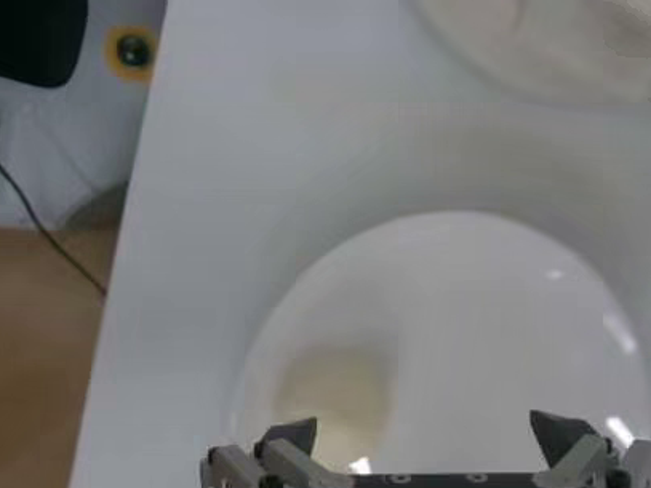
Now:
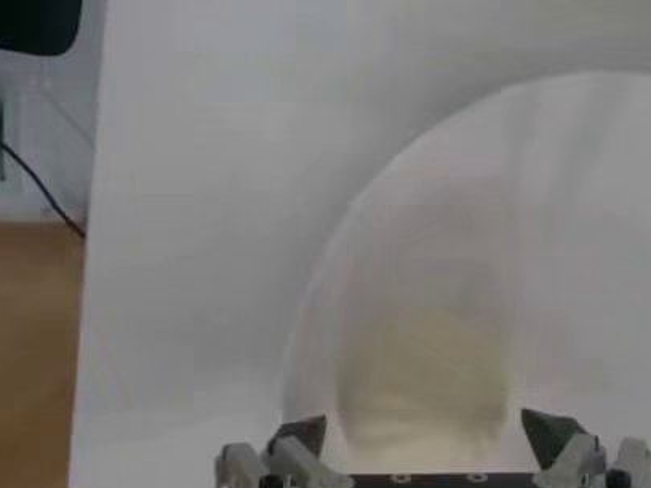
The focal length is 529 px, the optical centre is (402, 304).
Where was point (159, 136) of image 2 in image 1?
[167, 218]
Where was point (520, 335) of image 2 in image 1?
[405, 370]
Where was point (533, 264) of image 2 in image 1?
[417, 323]
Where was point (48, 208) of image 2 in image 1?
[26, 218]
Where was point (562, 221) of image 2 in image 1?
[438, 296]
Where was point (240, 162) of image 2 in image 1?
[222, 239]
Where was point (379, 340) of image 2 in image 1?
[308, 367]
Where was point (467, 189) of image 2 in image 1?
[374, 271]
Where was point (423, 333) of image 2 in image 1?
[338, 364]
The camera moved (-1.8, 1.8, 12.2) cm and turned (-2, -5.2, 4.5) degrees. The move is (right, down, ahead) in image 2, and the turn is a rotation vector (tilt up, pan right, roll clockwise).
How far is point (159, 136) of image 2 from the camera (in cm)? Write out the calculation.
Same point in image 1: (167, 218)
Lens distortion: small
Without the rotation = (167, 218) rotated by (2, 5.2, -4.5) degrees = (215, 219)
Disparity in y = 219 − 136 = 83 px
Pixels from centre = 219 − 304 = -85 px
Depth = (focal length × move down − pixels from centre × move ahead) ÷ disparity = (529 × 1.8 − (-85) × 12.2) ÷ 83 = (952.2 − (-1037)) ÷ 83 = 1989.2 ÷ 83 = 24.0 cm
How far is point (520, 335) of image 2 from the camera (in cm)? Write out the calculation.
Same point in image 1: (405, 370)
Lens distortion: small
Without the rotation = (405, 370) rotated by (2, 5.2, -4.5) degrees = (457, 349)
Disparity in x = 457 − 520 = -63 px
Pixels from centre = 457 − 402 = 55 px
Depth = (focal length × move right − pixels from centre × move ahead) ÷ disparity = (529 × (-1.8) − 55 × 12.2) ÷ (-63) = (-952.2 − 671) ÷ (-63) = -1623.2 ÷ (-63) = 25.8 cm
